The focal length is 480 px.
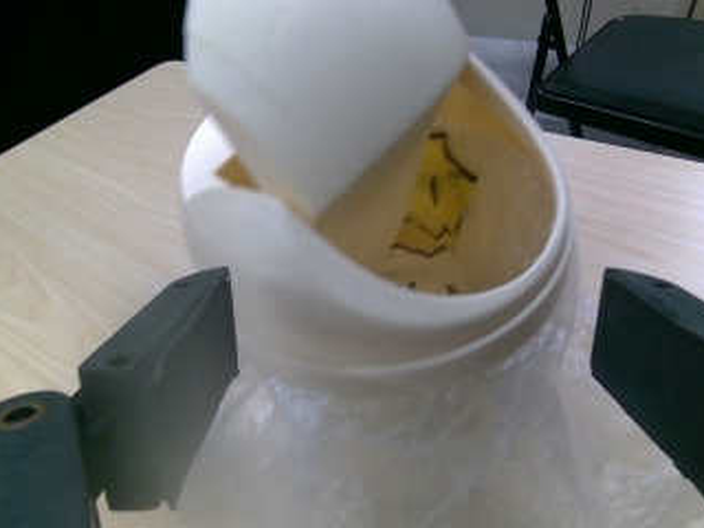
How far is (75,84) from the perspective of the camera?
3.146ft

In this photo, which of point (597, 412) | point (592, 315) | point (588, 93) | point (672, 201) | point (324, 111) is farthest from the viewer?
point (588, 93)

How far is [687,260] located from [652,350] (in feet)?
0.889

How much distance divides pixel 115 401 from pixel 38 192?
1.721 ft

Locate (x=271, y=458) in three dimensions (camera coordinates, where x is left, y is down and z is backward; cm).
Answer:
(4.2, 10.2, -25.2)

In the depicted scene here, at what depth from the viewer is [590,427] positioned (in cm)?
23.5

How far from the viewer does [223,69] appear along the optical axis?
4.44 inches

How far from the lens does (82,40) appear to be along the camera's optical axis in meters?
0.939

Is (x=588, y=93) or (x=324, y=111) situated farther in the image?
(x=588, y=93)

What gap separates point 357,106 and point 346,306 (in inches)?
1.97

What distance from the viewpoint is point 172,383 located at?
74 mm

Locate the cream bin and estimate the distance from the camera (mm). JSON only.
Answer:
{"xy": [379, 298], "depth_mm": 119}

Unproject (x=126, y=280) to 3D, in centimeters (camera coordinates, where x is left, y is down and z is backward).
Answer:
(17.5, 1.3, -37.8)

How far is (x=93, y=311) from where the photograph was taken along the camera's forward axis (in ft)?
1.187

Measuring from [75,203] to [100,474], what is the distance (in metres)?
0.469

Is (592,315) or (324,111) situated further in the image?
(592,315)

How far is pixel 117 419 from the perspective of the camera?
66 millimetres

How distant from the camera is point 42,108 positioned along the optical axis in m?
0.932
